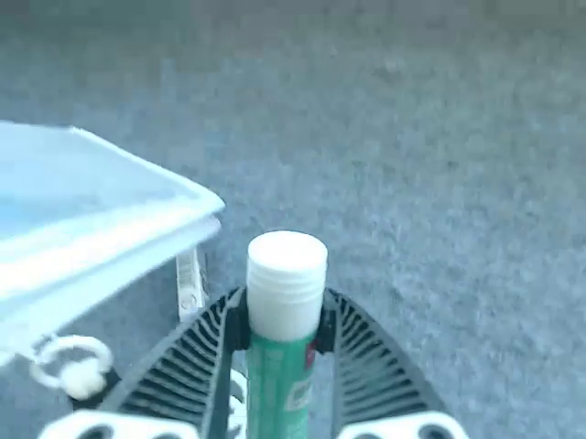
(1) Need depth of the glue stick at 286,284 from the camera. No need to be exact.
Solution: 11 centimeters from the camera.
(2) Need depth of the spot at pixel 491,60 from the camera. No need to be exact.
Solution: 35 centimeters from the camera.
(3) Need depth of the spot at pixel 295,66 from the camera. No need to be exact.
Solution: 39 centimeters from the camera.
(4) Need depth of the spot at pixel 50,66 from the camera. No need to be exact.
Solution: 48 centimeters from the camera.
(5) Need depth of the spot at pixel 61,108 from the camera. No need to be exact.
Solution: 43 centimeters from the camera.
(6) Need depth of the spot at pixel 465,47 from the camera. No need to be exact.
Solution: 36 centimeters from the camera.
